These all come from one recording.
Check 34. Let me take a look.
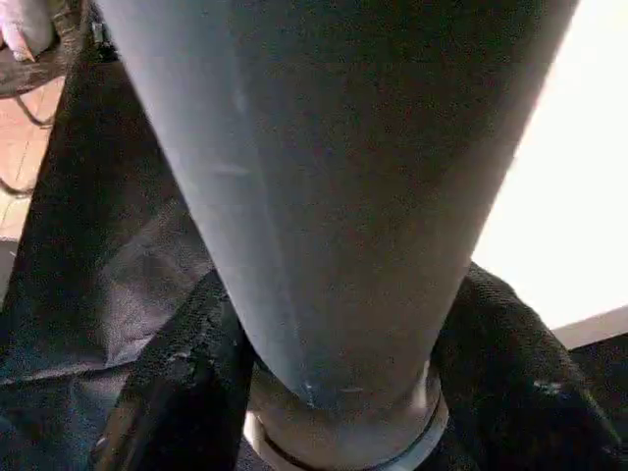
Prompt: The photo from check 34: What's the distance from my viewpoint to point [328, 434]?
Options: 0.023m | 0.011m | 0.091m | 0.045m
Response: 0.091m

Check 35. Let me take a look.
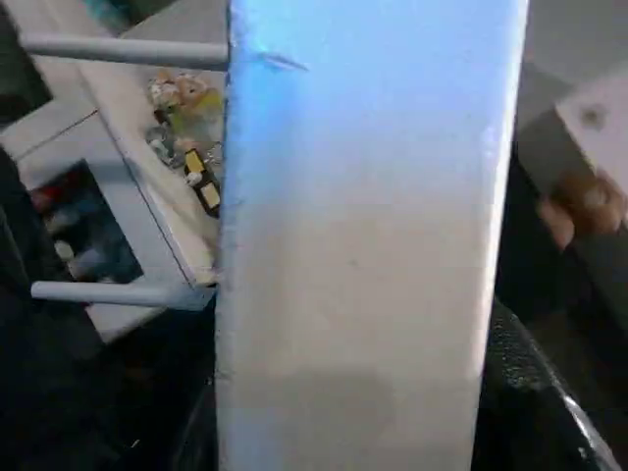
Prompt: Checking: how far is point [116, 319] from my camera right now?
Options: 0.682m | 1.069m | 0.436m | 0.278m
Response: 0.682m

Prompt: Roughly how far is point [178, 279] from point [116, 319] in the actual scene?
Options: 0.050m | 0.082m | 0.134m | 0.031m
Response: 0.134m

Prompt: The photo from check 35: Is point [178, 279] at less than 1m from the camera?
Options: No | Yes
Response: Yes

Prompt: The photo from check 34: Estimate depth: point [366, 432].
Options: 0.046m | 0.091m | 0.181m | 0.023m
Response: 0.091m

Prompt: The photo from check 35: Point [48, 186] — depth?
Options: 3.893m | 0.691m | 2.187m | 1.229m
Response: 0.691m

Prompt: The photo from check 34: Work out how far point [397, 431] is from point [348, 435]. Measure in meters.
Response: 0.012m

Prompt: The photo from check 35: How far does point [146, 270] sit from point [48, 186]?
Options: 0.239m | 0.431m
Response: 0.239m

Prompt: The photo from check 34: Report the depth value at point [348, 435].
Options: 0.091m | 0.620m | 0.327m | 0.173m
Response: 0.091m

